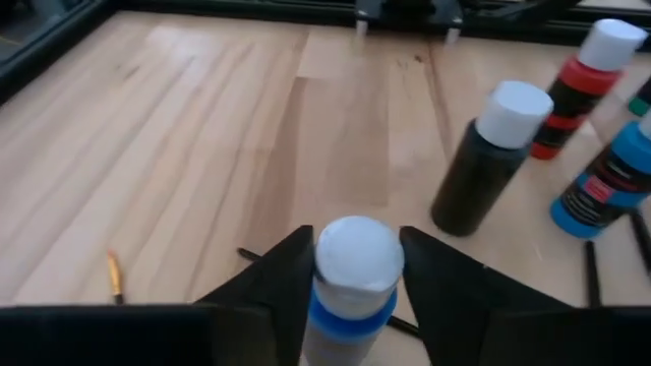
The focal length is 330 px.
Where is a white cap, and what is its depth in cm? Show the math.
Pixel: (519, 107)
Endpoints: (493, 144), (532, 85)
Size in the image = √((532 - 493)² + (144 - 85)²) = 71 px
Real size ≈ 3.2 cm
Depth = focal length × real size / size in the image = 330 × 3.2 / 71 = 14.9 cm
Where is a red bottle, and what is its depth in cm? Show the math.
Pixel: (591, 71)
Endpoints: (560, 72), (598, 100)
Size in the image = √((598 - 560)² + (100 - 72)²) = 47 px
Real size ≈ 3.0 cm
Depth = focal length × real size / size in the image = 330 × 3.0 / 47 = 21.1 cm
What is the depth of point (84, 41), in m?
0.364
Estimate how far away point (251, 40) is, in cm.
37.7
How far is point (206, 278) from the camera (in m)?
0.194
